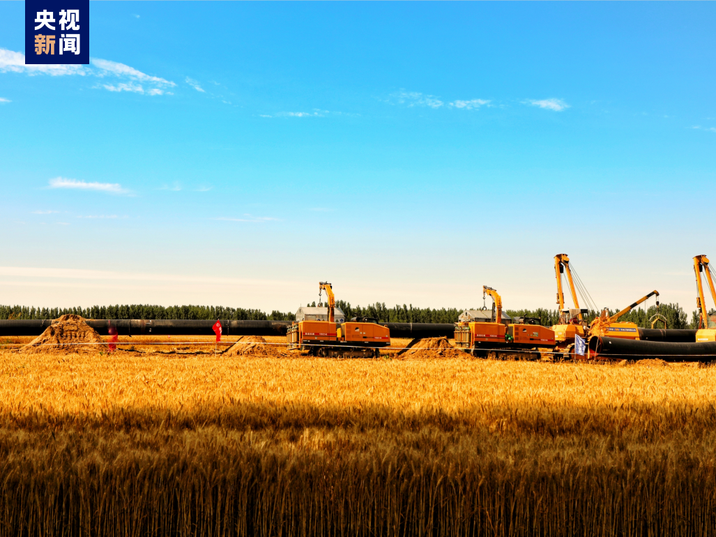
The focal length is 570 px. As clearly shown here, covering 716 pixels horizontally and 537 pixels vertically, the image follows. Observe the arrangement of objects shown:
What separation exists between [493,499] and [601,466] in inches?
49.8

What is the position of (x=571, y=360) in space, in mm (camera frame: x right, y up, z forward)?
(12703, -5469, 33991)

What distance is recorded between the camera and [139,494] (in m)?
5.36

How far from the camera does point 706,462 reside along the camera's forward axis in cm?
619

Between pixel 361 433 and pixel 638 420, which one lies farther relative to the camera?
pixel 638 420

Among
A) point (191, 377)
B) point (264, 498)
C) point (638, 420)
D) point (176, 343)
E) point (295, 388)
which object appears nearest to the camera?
point (264, 498)

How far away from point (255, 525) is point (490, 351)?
31.4 metres

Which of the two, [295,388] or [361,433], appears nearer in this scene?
[361,433]

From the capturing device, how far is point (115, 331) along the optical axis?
40.7 meters

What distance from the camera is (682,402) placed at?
12.0 meters

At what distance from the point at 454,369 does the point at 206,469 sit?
1899cm

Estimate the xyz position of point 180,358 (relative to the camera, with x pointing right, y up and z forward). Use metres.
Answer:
(-9.43, -4.77, 30.48)

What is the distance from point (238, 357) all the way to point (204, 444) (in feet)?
84.7

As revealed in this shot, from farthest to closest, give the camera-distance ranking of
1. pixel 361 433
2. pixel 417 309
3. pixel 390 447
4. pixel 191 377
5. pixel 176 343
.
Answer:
1. pixel 417 309
2. pixel 176 343
3. pixel 191 377
4. pixel 361 433
5. pixel 390 447

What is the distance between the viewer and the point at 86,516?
537 cm

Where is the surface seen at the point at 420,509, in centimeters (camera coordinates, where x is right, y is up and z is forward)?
(60, -232, 549)

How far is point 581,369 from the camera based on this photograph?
80.4 feet

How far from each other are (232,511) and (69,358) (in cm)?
2612

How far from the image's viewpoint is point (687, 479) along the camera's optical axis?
5.95m

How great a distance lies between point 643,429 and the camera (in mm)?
9010

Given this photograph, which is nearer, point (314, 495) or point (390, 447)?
point (314, 495)

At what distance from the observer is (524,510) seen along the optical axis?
5.55m

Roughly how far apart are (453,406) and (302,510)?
18.9 feet
